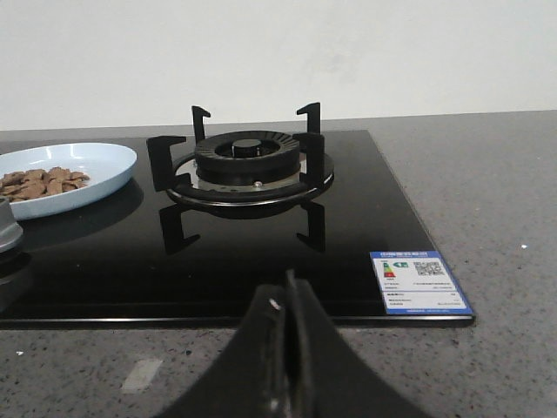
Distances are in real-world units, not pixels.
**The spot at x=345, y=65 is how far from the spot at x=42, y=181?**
Around 0.467 meters.

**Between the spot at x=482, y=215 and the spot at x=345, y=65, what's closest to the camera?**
The spot at x=482, y=215, by the look of it.

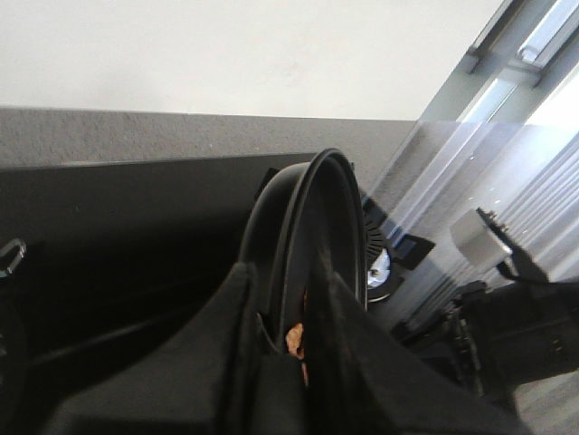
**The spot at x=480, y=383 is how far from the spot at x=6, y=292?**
Around 0.324 meters.

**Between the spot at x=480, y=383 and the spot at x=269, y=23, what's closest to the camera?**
The spot at x=480, y=383, by the look of it.

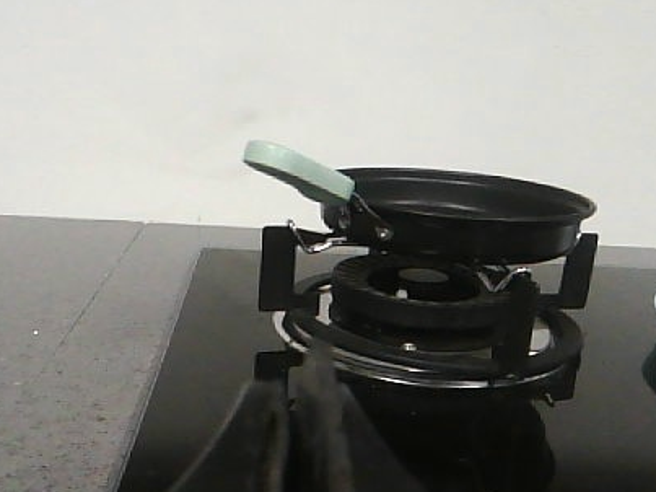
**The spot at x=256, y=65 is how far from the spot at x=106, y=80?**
Around 0.134 meters.

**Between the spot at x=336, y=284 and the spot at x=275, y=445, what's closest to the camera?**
The spot at x=275, y=445, by the look of it.

